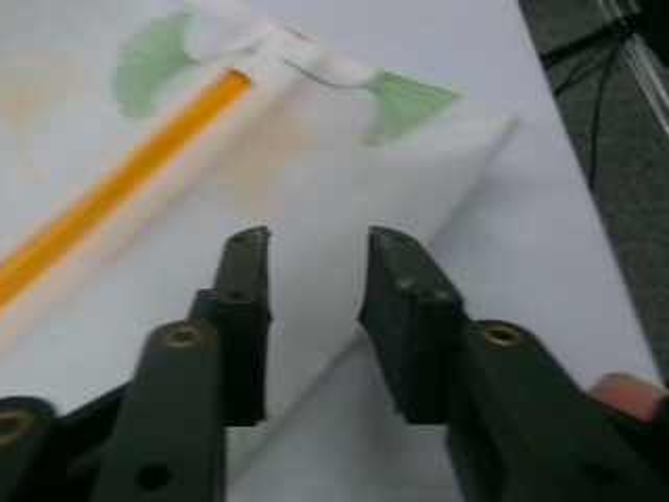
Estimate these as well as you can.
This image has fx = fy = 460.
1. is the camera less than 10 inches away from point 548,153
Yes.
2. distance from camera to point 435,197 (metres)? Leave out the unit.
0.13
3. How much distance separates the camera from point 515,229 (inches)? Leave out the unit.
5
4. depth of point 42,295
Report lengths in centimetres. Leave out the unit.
13
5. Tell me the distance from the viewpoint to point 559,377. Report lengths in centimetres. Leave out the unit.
6
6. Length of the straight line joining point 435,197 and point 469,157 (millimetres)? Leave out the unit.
23
